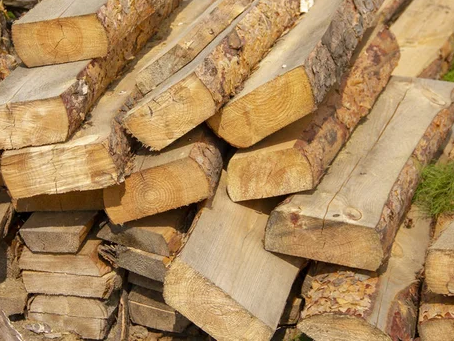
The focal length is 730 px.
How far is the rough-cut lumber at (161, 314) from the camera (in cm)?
380.1
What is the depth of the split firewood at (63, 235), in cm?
356.8
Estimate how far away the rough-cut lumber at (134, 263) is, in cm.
349.0
